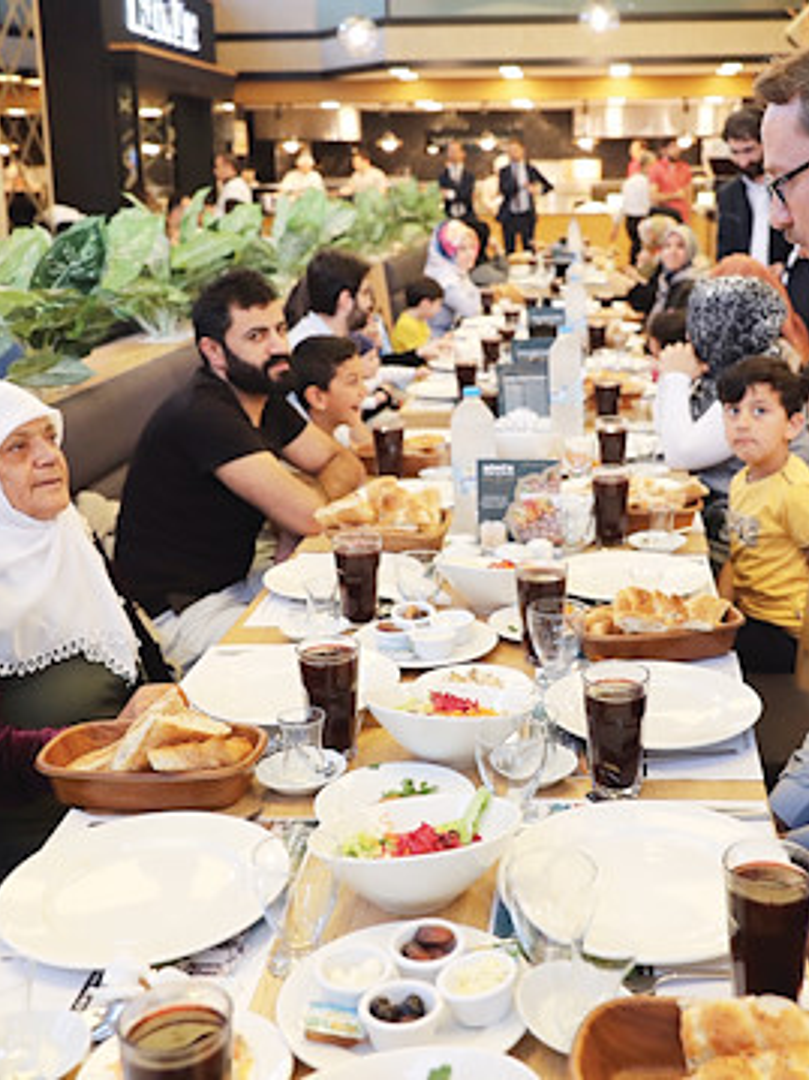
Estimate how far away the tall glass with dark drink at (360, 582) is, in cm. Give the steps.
Endpoints: (354, 528), (363, 624)
Real size ~ 16.7 cm
Apparent size = sqrt((363 - 354)**2 + (624 - 528)**2) = 96 px
Focal length ~ 1360 px
Depth = focal length * real size / apparent size = 1360 * 16.7 / 96 = 236.6 cm
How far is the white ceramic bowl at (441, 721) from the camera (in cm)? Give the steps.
Endpoints: (369, 705), (526, 716)
Real size ~ 20.9 cm
Apparent size = sqrt((526 - 369)**2 + (716 - 705)**2) = 157 px
Depth = focal length * real size / apparent size = 1360 * 20.9 / 157 = 181.0 cm
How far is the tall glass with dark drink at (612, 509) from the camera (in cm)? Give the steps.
Endpoints: (611, 471), (611, 546)
Real size ~ 16.4 cm
Apparent size = 546 - 471 = 75 px
Depth = focal length * real size / apparent size = 1360 * 16.4 / 75 = 297.4 cm
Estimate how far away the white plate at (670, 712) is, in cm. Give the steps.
Endpoints: (546, 709), (762, 703)
Real size ~ 31.4 cm
Apparent size = sqrt((762 - 546)**2 + (709 - 703)**2) = 216 px
Depth = focal length * real size / apparent size = 1360 * 31.4 / 216 = 197.7 cm
